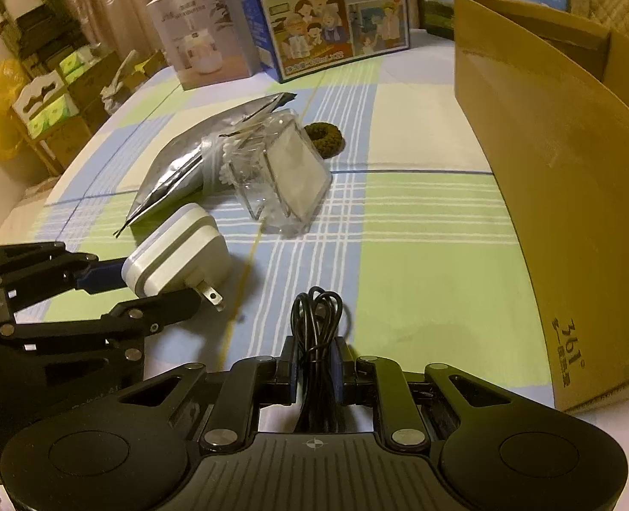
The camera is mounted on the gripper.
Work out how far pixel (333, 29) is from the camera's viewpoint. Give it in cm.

About 37 cm

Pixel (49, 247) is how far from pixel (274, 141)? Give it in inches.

About 6 in

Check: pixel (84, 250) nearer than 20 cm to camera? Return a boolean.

False

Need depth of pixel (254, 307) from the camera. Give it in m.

About 0.20 m

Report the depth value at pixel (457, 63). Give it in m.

About 0.27 m

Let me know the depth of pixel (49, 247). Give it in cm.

About 14 cm

